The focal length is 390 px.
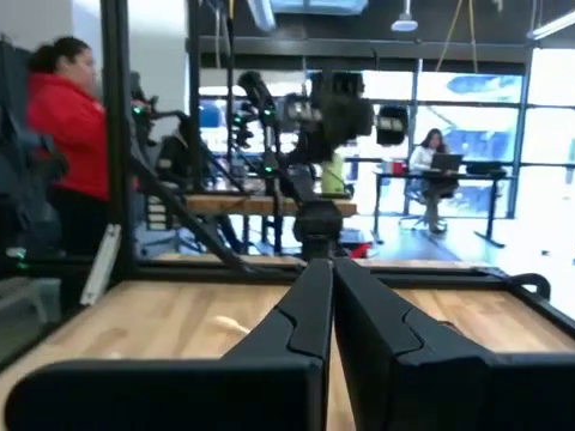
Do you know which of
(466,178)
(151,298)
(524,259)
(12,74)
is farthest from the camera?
(466,178)

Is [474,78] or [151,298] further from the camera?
[474,78]

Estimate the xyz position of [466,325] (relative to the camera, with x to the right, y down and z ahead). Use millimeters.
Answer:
(272, 166, 582)

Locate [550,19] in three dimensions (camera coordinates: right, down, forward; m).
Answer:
(2.764, -2.056, 3.941)

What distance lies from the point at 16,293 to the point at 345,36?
12.319ft

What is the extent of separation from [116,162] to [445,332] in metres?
0.726

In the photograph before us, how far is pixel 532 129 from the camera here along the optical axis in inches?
169.63

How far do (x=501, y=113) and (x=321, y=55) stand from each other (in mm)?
2153

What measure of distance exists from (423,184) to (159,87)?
279.5cm

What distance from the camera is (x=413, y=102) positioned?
4.408m

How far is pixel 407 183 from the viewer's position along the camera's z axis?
4.214m

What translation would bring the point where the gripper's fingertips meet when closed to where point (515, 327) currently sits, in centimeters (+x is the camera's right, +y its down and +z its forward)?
(33.0, 15.1, 46.5)

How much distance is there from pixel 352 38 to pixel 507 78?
181.0 centimetres

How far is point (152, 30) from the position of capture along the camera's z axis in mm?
3517

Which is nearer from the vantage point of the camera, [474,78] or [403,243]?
[403,243]

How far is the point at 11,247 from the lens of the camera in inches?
30.04

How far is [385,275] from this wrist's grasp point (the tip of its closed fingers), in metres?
0.670

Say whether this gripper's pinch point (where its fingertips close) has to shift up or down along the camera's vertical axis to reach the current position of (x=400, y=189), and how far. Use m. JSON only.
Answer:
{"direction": "up", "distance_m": 0.306}

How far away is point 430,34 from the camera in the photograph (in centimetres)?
409.3

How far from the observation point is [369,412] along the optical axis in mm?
73

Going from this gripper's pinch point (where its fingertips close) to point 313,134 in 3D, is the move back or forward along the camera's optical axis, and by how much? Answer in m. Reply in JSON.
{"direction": "forward", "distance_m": 0.448}

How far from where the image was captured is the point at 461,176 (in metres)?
3.929

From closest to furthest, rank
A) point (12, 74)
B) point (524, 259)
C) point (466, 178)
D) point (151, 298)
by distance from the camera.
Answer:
1. point (151, 298)
2. point (12, 74)
3. point (524, 259)
4. point (466, 178)

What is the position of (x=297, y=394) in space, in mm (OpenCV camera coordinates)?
(1, 16, 35)

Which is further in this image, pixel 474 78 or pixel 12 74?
pixel 474 78

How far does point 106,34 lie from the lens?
0.669m

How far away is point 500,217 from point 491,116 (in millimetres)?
1170
